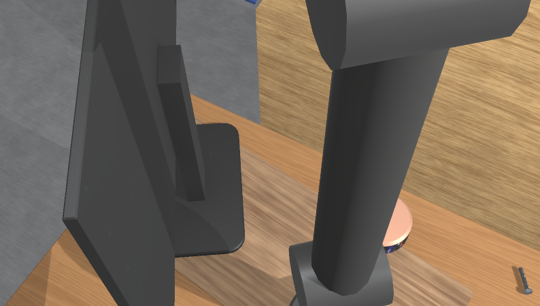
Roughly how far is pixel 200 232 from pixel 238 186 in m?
0.091

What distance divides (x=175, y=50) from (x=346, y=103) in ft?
1.235

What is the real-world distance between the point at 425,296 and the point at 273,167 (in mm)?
287

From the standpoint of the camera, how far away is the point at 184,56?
2.195 m

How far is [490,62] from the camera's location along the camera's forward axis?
102.0 cm

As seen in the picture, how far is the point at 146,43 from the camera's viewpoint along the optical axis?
0.631m

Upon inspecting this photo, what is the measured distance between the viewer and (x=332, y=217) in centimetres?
49.2

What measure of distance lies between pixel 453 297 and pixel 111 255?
0.561 m

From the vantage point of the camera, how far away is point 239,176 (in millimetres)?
927

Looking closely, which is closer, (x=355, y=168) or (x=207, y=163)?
(x=355, y=168)

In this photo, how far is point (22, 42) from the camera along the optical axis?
2241 mm

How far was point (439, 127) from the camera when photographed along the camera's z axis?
1210mm

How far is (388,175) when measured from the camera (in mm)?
423

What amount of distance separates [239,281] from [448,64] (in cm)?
52.6

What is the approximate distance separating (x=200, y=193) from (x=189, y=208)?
0.030 m

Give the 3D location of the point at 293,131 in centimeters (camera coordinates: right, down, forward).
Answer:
(5.6, -5.1, 149.2)

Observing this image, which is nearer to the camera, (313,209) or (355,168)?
(355,168)

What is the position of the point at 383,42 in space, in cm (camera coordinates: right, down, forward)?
(5.2, -5.1, 28.7)

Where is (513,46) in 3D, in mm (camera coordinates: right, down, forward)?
(380, -166, 972)

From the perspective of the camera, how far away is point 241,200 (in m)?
0.905
